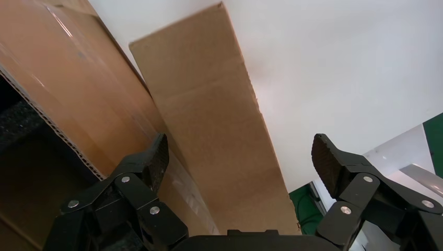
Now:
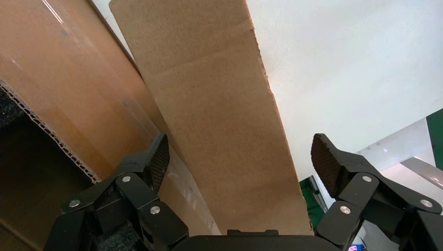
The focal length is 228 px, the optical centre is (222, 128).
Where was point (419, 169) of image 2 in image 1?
[419, 177]
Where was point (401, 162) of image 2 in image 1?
[401, 169]
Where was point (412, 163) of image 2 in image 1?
[411, 170]
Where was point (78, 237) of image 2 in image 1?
on the gripper
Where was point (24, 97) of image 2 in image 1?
[44, 107]
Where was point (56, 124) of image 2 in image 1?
[70, 131]
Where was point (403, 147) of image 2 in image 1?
[402, 154]
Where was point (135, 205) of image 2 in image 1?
on the gripper
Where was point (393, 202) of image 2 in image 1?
on the gripper
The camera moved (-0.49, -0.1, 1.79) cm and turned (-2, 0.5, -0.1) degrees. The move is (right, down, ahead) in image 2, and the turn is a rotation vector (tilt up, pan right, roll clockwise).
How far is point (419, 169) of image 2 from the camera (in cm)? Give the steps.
In image 1: (419, 177)
Lens distortion: small
Without the rotation = (419, 177) rotated by (2, -0.5, 0.1) degrees = (414, 169)
Disparity in x = 414 − 419 = -5 px, too small to triangulate
Depth by eye ≈ 77.1 cm
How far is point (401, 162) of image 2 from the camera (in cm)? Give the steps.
In image 1: (401, 169)
Lens distortion: small
Without the rotation = (401, 169) rotated by (2, -0.5, 0.1) degrees = (397, 161)
Disparity in x = 397 − 401 = -4 px, too small to triangulate
Depth by eye ≈ 84.3 cm
